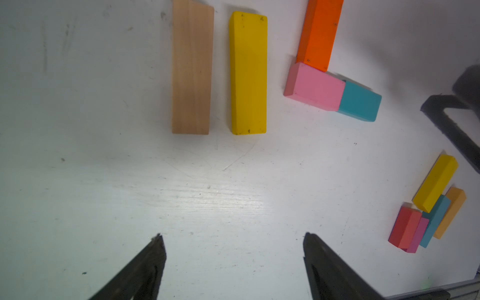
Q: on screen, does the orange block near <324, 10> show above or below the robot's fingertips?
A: above
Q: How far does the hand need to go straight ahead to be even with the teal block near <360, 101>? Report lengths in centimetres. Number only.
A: 11.5
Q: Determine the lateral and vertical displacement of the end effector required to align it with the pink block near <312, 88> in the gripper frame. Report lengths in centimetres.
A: right 6.9; up 6.4
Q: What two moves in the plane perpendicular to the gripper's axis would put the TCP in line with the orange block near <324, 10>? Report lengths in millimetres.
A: right 76; up 122
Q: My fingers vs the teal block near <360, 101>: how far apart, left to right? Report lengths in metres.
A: right 0.129
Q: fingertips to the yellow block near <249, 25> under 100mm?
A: nope
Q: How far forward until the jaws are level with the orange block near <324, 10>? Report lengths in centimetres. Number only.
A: 12.0
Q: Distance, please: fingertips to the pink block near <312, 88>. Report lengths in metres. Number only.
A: 0.137
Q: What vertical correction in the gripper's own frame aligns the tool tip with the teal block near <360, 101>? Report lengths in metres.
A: up 0.049
